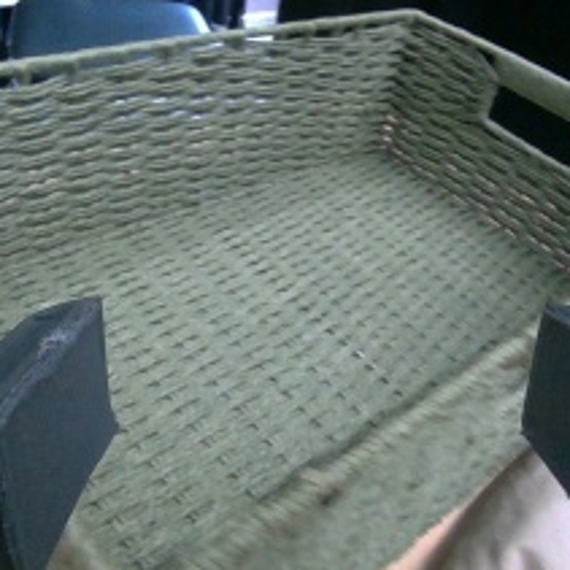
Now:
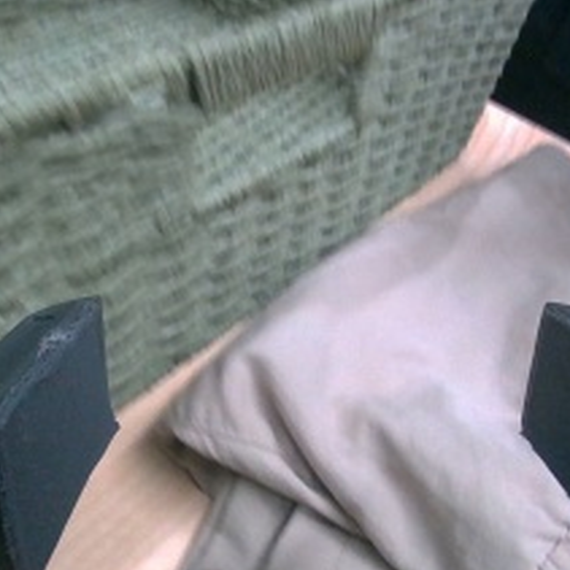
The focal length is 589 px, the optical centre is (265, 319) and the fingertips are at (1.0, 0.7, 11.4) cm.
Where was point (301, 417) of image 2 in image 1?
out of view
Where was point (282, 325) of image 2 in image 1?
[543, 520]
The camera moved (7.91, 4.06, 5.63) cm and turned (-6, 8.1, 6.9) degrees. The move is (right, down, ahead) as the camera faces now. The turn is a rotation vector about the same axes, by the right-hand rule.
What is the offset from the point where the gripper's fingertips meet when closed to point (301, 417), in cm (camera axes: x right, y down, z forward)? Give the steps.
In image 1: out of view, so can't triangulate
Depth by eye ≈ 18.0 cm
Right of the camera = (x - centre x) × depth / focal length = (301 - 265) × 18.0 / 589 = 1.1 cm
Down from the camera = (y - centre y) × depth / focal length = (417 - 319) × 18.0 / 589 = 3.0 cm
Offset = (right, down, depth) - fingertips = (1.1, 3.0, 18.0) - (1.0, 0.7, 11.4) = (0.1, 2.3, 6.6) cm
Between the fingers? no
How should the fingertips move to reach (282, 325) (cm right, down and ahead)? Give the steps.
In image 1: (543, 520)
Lens distortion: small
Corrected for the turn = (543, 520) rotated by (6, -8.1, -6.9) degrees = (458, 417)
Shift in x = 458 - 282 = 176 px
Pixels from centre = 458 - 265 = 193 px
Depth = (focal length × move right - pixels from centre × move ahead) / shift = (589 × 7.91 - 193 × 5.63) / 176 = (4658.99 - 1086.59) / 176 = 3572.4 / 176 = 20.3 cm
Right of the camera = (x - centre x) × depth / focal length = (282 - 265) × 20.3 / 589 = 0.6 cm
Down from the camera = (y - centre y) × depth / focal length = (325 - 319) × 20.3 / 589 = 0.2 cm
Offset = (right, down, depth) - fingertips = (0.6, 0.2, 20.3) - (1.0, 0.7, 11.4) = (-0.4, -0.5, 8.9) cm
Between the fingers? no
